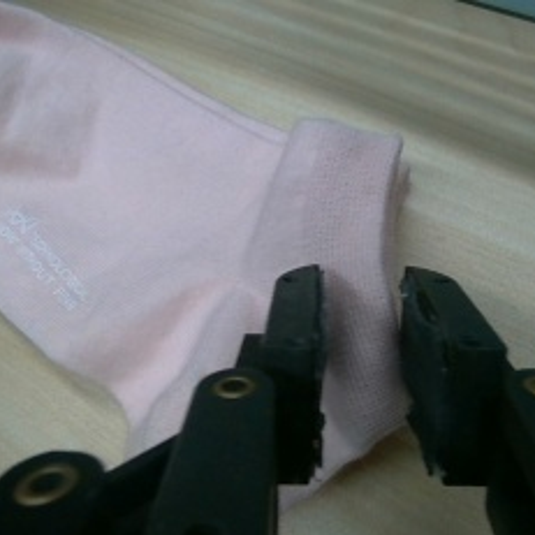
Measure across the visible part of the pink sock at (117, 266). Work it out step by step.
Physical size ≈ 9.1 cm
Opposite edges: (81, 373), (180, 84)
Size in the image = √((180 - 81)² + (373 - 84)²) = 305 px
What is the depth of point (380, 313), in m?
0.093
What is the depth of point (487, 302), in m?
0.120
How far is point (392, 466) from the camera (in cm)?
11.3
